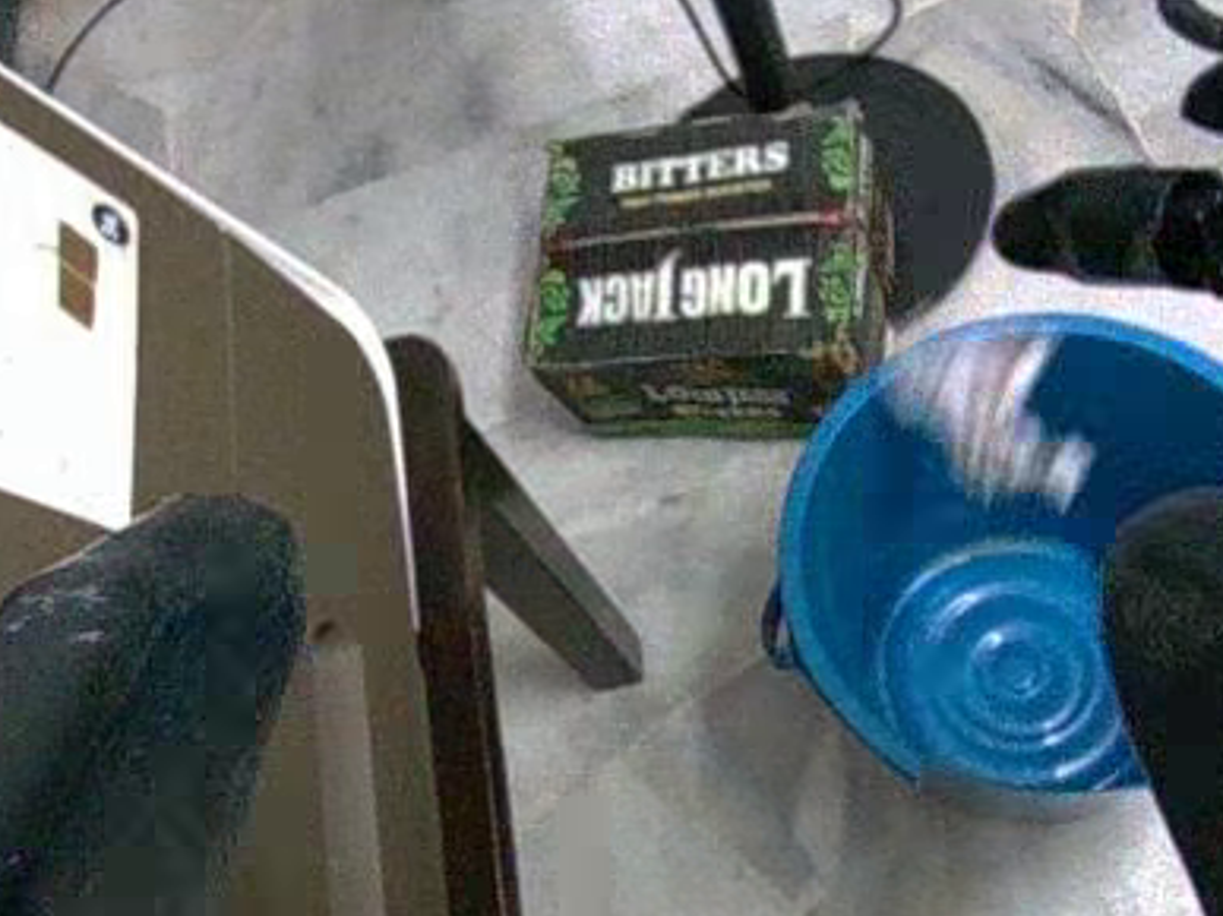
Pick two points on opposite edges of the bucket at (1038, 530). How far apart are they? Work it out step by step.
Actual span ≈ 26.4 cm
Endpoints: (868, 744), (1187, 344)
Apparent span = √((1187 - 868)² + (744 - 344)²) = 512 px
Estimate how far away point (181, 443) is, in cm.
31.6
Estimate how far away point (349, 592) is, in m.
0.36
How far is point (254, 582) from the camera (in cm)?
9.1
